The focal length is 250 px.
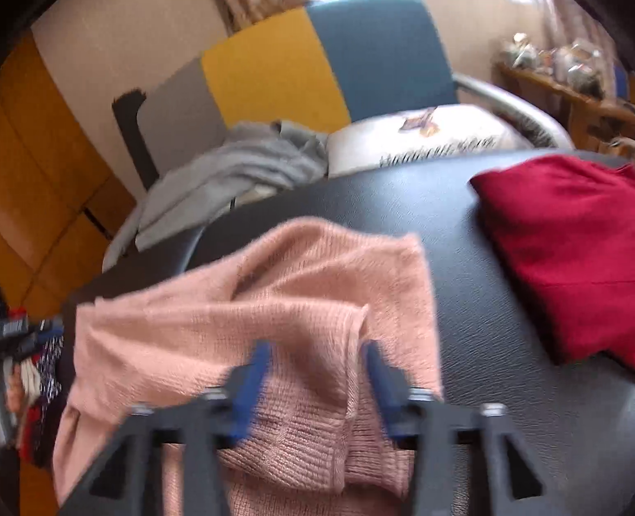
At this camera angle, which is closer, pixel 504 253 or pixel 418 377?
pixel 418 377

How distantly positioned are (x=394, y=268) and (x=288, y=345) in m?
0.084

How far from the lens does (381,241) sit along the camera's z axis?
0.592ft

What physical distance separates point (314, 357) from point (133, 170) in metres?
1.489

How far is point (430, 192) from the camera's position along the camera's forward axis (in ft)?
0.792

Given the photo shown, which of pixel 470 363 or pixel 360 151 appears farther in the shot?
pixel 360 151

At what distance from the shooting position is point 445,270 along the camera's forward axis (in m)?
0.180

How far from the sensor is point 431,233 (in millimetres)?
208

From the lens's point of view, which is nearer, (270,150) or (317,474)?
(317,474)

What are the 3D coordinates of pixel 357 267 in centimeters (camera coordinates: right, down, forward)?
(2.6, 0.6, 16.6)

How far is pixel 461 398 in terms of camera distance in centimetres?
11.8

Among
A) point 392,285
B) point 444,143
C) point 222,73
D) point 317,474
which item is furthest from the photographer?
point 222,73

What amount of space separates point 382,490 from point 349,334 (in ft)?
0.295

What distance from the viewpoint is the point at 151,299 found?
0.228 meters

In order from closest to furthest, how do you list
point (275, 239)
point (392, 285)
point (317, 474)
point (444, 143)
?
point (317, 474) < point (392, 285) < point (275, 239) < point (444, 143)

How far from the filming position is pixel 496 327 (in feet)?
0.449

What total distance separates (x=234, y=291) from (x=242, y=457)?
5.03 inches

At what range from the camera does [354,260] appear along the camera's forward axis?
0.557 ft

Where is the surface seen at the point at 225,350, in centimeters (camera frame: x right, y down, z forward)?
(-6.2, 6.1, 15.4)

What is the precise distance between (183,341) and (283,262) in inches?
3.97

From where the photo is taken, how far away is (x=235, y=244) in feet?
0.976

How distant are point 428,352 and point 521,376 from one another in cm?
7.2

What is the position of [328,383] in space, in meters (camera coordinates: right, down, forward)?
(0.006, 0.063, 0.116)
